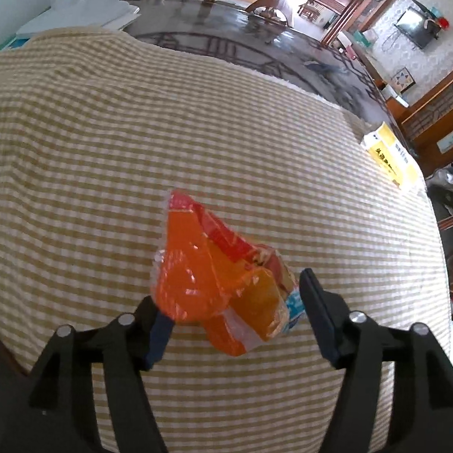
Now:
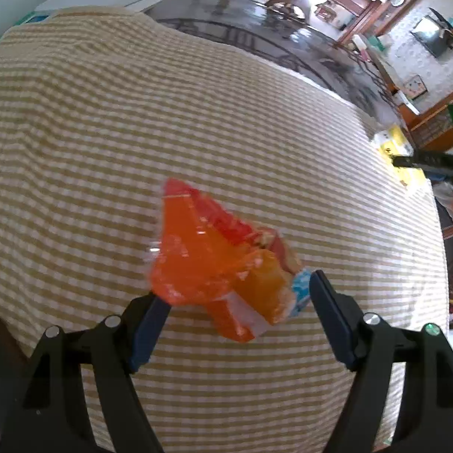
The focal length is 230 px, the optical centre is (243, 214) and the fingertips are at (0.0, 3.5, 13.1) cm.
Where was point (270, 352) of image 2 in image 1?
[270, 365]
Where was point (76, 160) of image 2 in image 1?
[65, 190]
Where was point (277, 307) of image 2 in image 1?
[271, 324]
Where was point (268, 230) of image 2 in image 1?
[266, 248]
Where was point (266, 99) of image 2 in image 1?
[251, 110]
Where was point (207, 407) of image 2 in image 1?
[212, 421]
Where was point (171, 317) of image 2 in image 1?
[172, 338]
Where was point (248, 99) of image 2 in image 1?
[232, 112]
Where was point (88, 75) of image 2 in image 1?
[70, 101]
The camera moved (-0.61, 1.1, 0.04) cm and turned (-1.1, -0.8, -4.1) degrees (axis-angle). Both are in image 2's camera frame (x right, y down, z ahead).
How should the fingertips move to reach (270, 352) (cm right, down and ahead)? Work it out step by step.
In image 1: (270, 365)
Lens distortion: too large to triangulate
Estimated depth ≈ 15.3 cm
Right of the camera ≈ 2.0 cm
Down from the camera ≈ 10.5 cm
From the fingertips = (right, down, depth) − fingertips = (2.0, 10.5, 15.3) − (0.0, 3.5, 13.1) = (2.0, 7.0, 2.2) cm
Between the fingers? no
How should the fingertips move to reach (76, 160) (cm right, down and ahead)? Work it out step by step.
In image 1: (65, 190)
Lens distortion: too large to triangulate
Estimated depth ≈ 14.1 cm
Right of the camera ≈ -13.0 cm
Down from the camera ≈ -4.3 cm
From the fingertips = (right, down, depth) − fingertips = (-13.0, -4.3, 14.1) − (0.0, 3.5, 13.1) = (-13.0, -7.8, 1.0) cm
Between the fingers? no
